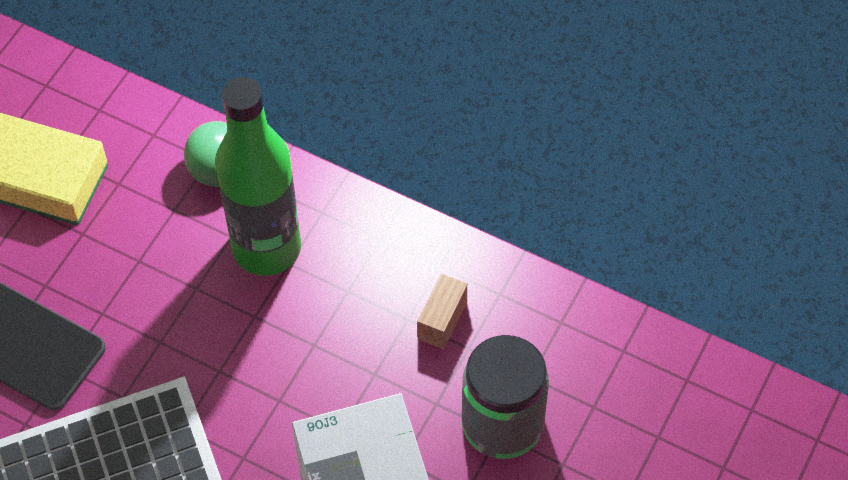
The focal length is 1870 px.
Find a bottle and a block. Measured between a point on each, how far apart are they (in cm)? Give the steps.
Bottle: at (256, 184), depth ≈ 147.0 cm
Block: at (442, 311), depth ≈ 153.8 cm
Gap in the image plane ≈ 17.9 cm
Depth gap = 153.8 - 147.0 = 6.8 cm
Total distance = sqrt(gap in the image plane^2 + depth gap^2) = sqrt(17.9^2 + 6.8^2) = 19.1 cm
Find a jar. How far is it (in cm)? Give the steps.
Position in the image: (504, 396)
Edges: (462, 397), (547, 397)
Size in the image = 547 - 462 = 85 px
Physical size ≈ 6.6 cm
Distance = focal length * physical size / size in the image = 1870 * 6.6 / 85 = 145.2 cm
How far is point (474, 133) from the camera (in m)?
2.614
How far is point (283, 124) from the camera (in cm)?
262.4
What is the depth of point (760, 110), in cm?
262.9
